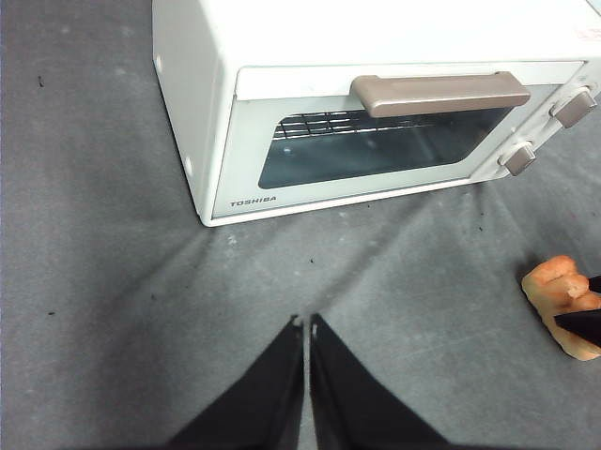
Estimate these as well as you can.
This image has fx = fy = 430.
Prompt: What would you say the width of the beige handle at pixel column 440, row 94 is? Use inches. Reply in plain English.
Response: Roughly 1.0 in.

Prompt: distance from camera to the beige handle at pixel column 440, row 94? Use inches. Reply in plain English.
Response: Somewhere near 10.8 in.

